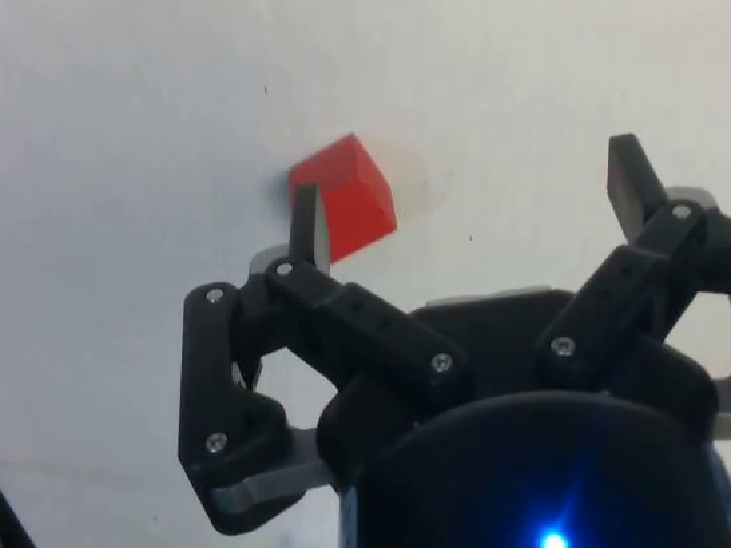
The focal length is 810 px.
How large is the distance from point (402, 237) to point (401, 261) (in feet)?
0.072

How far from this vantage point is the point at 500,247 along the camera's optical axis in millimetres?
587

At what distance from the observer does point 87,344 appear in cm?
61.8

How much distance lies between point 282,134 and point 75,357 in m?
0.254

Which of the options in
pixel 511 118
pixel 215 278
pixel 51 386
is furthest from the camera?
pixel 51 386

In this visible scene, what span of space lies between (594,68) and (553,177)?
78 mm

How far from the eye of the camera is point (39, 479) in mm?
716

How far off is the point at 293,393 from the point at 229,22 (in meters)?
0.314

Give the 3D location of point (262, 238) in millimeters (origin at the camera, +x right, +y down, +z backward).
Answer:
(-72, -25, -566)

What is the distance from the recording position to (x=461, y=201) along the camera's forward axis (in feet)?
1.832

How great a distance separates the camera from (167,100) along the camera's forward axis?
496 mm

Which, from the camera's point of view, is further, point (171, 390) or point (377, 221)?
point (171, 390)

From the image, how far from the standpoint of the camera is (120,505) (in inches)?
29.55

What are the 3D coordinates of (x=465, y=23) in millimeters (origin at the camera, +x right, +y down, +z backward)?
(58, -146, -478)

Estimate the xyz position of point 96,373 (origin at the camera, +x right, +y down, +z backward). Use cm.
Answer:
(-21.1, 7.8, -63.9)

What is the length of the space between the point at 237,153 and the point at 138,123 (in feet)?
0.204

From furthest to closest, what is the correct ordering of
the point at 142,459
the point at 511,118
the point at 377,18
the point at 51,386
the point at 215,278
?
1. the point at 142,459
2. the point at 51,386
3. the point at 215,278
4. the point at 511,118
5. the point at 377,18

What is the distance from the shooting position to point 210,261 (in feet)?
1.889

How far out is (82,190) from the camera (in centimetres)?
53.2

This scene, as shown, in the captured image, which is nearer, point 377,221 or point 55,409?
point 377,221

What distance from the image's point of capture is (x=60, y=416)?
0.668 m

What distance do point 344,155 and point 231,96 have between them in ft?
0.250
